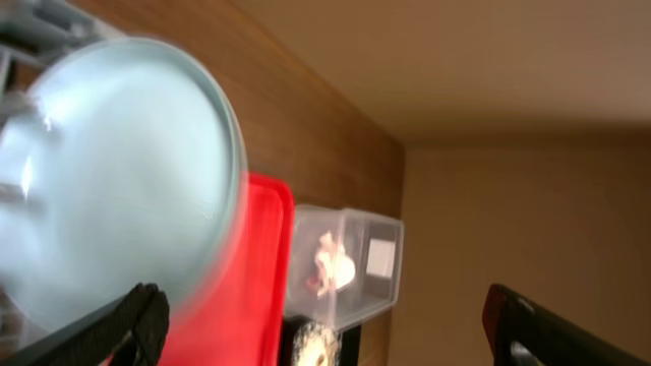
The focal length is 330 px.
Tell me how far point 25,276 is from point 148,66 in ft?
0.509

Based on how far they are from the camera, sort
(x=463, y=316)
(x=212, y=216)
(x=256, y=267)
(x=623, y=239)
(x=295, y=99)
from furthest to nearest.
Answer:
1. (x=463, y=316)
2. (x=623, y=239)
3. (x=295, y=99)
4. (x=256, y=267)
5. (x=212, y=216)

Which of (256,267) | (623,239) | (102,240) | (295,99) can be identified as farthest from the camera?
(623,239)

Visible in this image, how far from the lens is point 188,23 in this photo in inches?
14.51

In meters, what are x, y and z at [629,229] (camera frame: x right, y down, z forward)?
(0.698, 0.104, 0.750)

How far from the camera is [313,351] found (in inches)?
24.37

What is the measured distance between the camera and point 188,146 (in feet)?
0.657

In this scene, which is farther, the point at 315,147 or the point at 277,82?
the point at 315,147

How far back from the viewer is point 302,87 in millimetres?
560

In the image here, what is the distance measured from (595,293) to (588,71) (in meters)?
0.561

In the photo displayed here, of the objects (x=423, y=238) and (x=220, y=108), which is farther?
(x=423, y=238)

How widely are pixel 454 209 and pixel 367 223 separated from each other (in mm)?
329

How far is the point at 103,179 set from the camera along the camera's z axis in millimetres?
224

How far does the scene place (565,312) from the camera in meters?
0.792

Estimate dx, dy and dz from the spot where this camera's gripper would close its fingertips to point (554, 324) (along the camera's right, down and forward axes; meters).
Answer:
(0.048, -0.005, -0.028)

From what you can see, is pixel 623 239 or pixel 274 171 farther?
pixel 623 239

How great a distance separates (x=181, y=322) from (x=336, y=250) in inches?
8.72

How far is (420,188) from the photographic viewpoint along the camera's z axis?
102.6cm

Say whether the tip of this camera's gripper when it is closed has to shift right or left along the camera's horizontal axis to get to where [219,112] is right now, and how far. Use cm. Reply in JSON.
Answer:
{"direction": "left", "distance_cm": 6.1}

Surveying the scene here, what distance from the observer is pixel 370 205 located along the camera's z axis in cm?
82.9

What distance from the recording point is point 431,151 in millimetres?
1019

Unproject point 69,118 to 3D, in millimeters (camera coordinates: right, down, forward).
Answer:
(-183, -47, 233)

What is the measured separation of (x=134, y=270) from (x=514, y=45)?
51.1 cm

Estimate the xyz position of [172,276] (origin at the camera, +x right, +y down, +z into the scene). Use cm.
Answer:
(-9.0, 5.4, 19.4)

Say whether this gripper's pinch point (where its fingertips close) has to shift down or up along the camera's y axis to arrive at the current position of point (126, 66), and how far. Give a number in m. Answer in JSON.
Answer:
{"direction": "up", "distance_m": 0.111}

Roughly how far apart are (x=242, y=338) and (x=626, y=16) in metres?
0.619

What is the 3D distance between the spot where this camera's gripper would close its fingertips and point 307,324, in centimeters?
55.1
